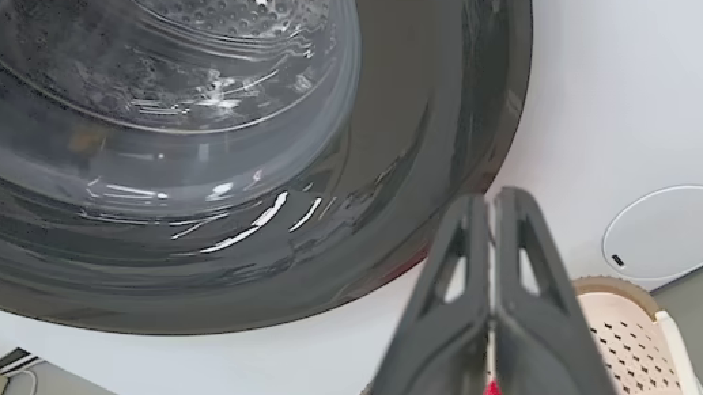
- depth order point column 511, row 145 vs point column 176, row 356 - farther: point column 176, row 356
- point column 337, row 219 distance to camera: 49.4 cm
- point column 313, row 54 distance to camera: 46.7 cm
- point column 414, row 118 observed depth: 43.6 cm
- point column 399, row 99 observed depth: 43.0 cm
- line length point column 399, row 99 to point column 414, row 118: 1.6 cm
